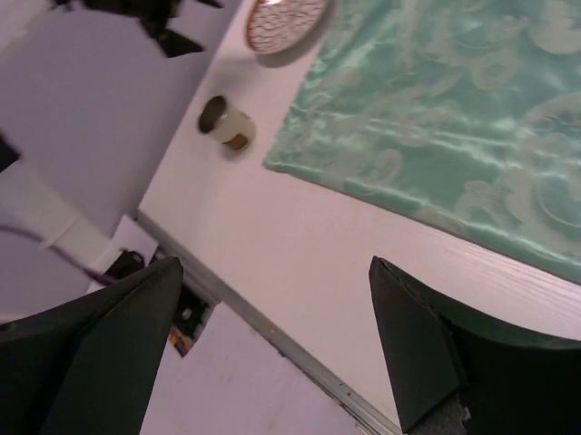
The camera sees the spot at pixel (x=9, y=191) at a depth of 447 millimetres.
The camera sees the spot at pixel (x=143, y=91) at a depth of 809 millimetres.
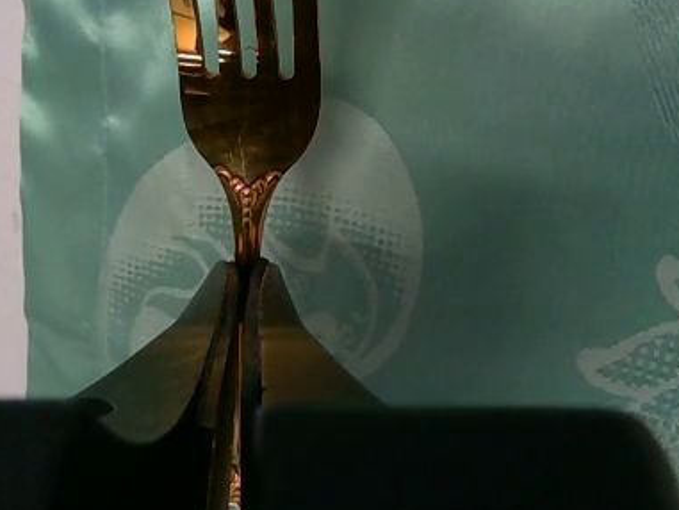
The camera sees the spot at pixel (x=433, y=179) at a depth of 152 millimetres.
The camera sees the spot at pixel (x=498, y=164) at a depth of 146 millimetres.
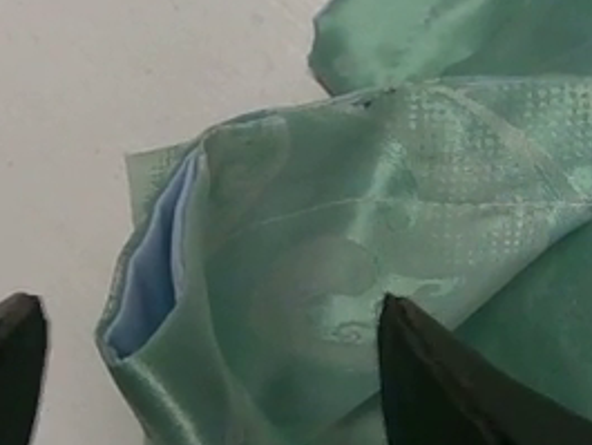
The camera sees the spot at pixel (x=204, y=27) at a depth of 310 millimetres.
The camera sees the spot at pixel (x=12, y=148) at a depth of 327 millimetres.
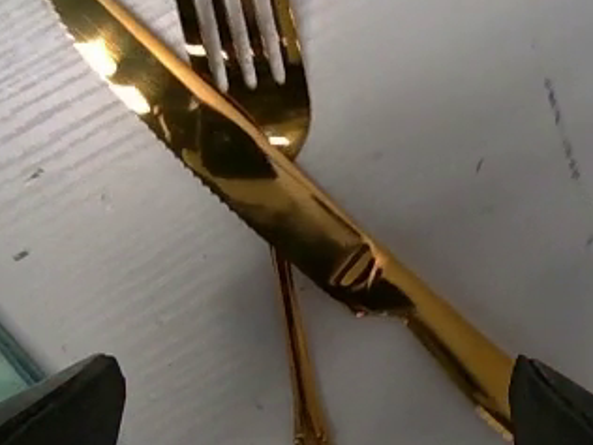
The camera sees the spot at pixel (x=77, y=288) at a depth of 196 millimetres.
The camera sees the spot at pixel (x=406, y=213) at a depth of 191 millimetres.
